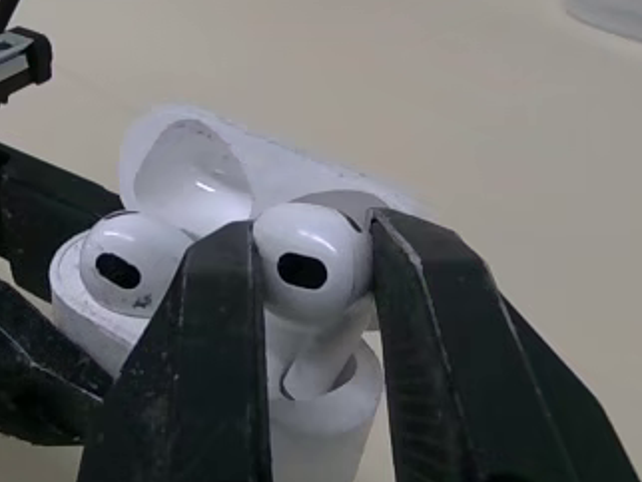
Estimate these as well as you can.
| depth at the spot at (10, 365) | 10.7 cm |
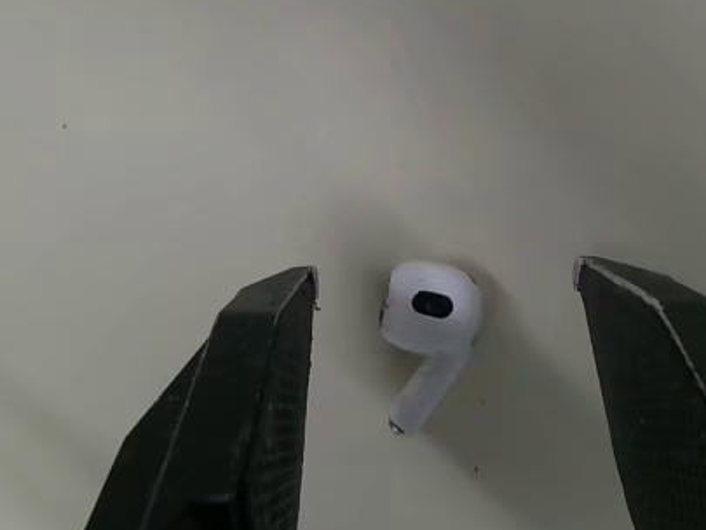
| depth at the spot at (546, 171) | 10.5 cm |
